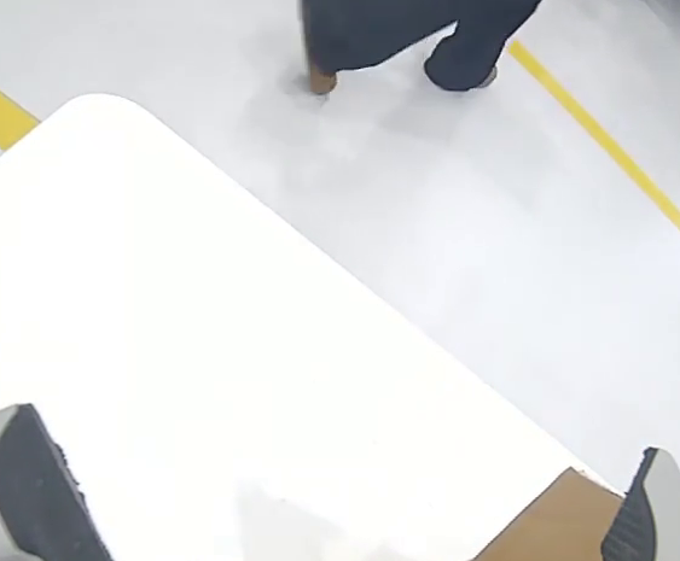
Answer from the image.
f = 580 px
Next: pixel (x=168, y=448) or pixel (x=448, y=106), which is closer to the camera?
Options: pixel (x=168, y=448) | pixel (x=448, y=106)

pixel (x=168, y=448)

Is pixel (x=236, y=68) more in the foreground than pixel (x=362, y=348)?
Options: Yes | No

No

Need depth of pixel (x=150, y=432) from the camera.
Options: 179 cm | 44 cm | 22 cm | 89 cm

44 cm

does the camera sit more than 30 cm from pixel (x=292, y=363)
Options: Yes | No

Yes

